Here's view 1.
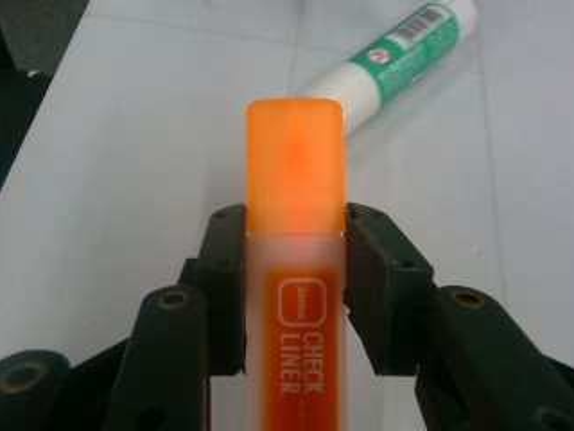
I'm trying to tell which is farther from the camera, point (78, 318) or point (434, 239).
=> point (434, 239)
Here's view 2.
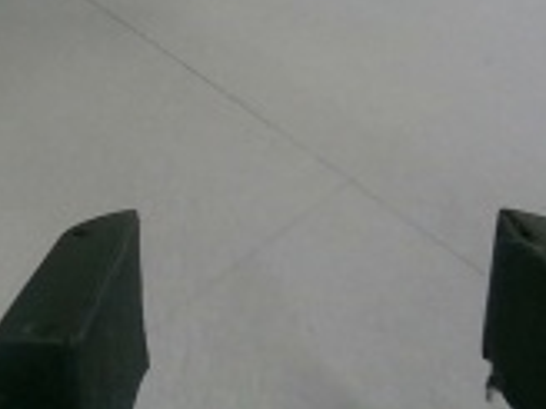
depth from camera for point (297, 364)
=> 15.3 cm
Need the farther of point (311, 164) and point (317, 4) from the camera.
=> point (317, 4)
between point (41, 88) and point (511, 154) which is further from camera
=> point (41, 88)
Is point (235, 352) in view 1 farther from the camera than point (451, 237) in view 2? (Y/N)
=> N
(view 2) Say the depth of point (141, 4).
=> 24.9 cm
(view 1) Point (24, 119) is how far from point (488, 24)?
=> 27.9 cm
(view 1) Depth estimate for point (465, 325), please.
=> 6.5 cm
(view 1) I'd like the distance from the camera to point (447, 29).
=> 17.4 cm
